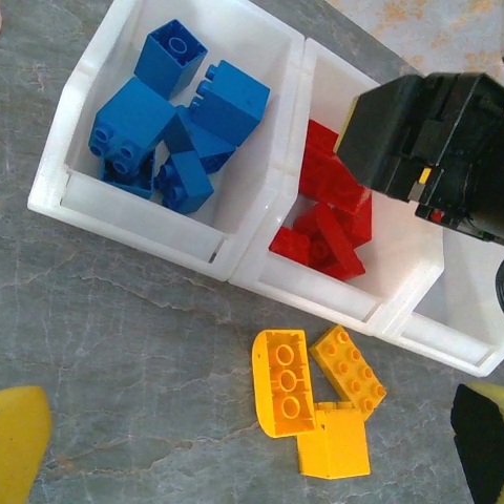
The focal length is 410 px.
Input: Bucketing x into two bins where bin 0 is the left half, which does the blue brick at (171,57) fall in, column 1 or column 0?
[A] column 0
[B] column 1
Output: A
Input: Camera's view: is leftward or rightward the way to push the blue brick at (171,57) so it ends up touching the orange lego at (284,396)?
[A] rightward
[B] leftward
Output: A
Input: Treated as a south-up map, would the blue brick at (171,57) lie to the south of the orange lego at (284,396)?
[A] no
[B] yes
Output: B
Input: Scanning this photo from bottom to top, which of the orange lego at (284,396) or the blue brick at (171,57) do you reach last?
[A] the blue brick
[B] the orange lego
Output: A
